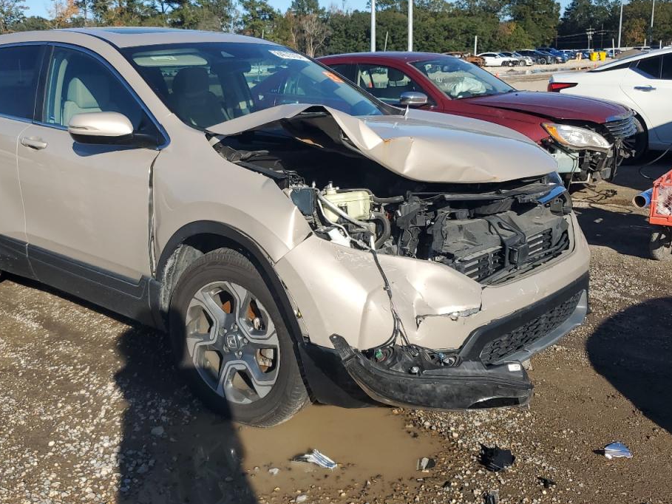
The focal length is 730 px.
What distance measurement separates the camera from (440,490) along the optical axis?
3149 millimetres

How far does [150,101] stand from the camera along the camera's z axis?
3806 millimetres

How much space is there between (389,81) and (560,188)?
4487 mm

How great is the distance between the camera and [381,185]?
368cm

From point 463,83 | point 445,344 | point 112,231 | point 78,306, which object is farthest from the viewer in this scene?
point 463,83

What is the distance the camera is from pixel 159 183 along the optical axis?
3616 mm

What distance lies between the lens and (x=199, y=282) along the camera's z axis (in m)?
3.49

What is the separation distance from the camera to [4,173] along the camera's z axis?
179 inches

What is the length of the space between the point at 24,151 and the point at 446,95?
16.5 ft

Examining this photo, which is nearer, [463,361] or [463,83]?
[463,361]

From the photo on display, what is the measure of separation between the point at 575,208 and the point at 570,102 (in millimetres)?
1187

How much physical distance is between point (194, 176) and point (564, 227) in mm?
2080

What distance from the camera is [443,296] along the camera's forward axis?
3127 mm

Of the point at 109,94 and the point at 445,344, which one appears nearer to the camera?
the point at 445,344

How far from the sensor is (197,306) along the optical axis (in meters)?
3.58

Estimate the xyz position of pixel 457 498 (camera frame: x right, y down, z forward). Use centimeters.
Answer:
(50, 102, 309)

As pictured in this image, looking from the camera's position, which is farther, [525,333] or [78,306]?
[78,306]

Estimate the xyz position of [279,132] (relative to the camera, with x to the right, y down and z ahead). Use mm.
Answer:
(-296, -628, 3800)

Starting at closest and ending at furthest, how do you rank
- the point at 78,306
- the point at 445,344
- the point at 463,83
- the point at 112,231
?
the point at 445,344 → the point at 112,231 → the point at 78,306 → the point at 463,83

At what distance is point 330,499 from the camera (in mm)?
3075

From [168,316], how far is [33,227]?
1356 millimetres

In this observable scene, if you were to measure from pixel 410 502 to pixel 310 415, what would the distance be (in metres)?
0.83

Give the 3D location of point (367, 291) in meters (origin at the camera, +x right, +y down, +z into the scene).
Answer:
(0.13, 0.16, 2.99)
